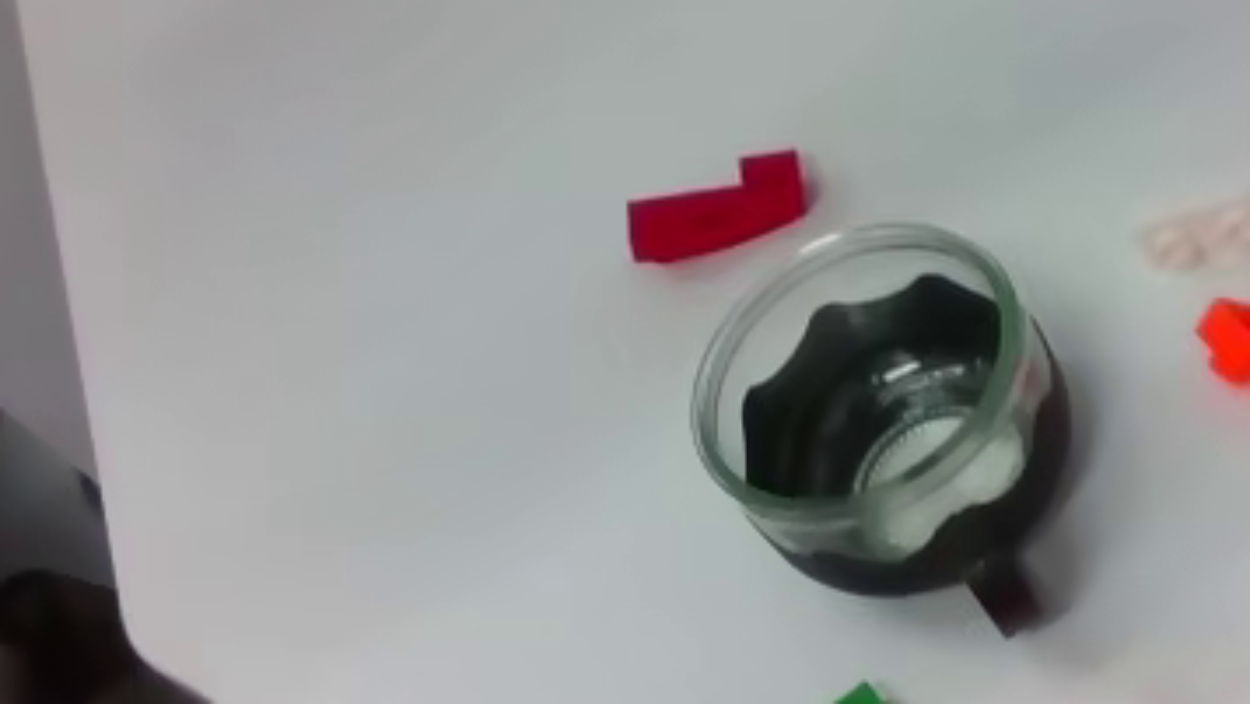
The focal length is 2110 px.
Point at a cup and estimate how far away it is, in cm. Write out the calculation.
Pixel: (877, 394)
Endpoints: (706, 360), (1065, 456)
Size in pixels = sqrt((1065 - 706)^2 + (456 - 360)^2) = 372 px
Real size ≈ 8.3 cm
Depth = focal length * real size / size in pixels = 2110 * 8.3 / 372 = 47.1 cm
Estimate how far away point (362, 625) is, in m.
0.538
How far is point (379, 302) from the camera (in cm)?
61.1
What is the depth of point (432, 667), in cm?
51.9
